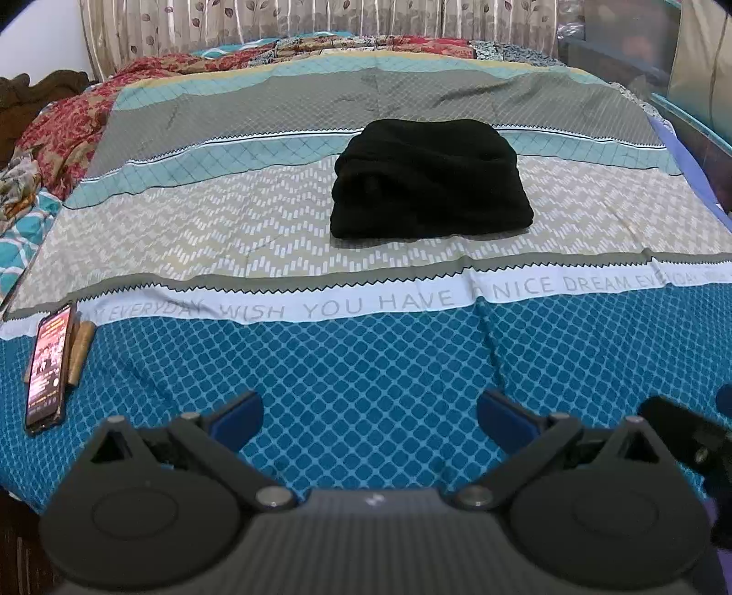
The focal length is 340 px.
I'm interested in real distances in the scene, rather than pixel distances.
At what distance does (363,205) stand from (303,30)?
112.8cm

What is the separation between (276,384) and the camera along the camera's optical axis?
24.7 centimetres

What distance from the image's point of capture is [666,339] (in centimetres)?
23.7

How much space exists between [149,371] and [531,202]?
46.4cm

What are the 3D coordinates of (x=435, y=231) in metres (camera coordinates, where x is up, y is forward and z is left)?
(0.086, 0.348, -0.064)

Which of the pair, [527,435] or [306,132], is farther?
[306,132]

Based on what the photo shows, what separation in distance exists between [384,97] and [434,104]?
0.314 feet

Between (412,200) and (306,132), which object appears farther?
(306,132)

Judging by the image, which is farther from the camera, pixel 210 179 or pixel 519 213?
pixel 210 179

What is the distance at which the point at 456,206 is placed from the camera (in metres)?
0.327

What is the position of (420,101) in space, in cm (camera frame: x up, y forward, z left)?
(40.5, 55.4, -8.7)

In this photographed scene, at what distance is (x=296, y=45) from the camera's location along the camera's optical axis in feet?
2.570

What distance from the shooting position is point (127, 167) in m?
0.498

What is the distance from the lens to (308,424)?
22.5 centimetres

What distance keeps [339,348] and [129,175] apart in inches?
23.07

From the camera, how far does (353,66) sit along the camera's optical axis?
60.4 cm

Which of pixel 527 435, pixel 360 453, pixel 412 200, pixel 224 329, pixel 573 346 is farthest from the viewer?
pixel 412 200

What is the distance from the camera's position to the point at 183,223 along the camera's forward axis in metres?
0.397

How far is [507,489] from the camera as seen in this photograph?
0.195 feet

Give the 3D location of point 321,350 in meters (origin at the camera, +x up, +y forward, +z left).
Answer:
(-0.029, 0.266, 0.042)

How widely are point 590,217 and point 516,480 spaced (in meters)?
0.428

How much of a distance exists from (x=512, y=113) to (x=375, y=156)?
15.53 inches

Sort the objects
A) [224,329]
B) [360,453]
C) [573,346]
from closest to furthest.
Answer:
[360,453], [573,346], [224,329]
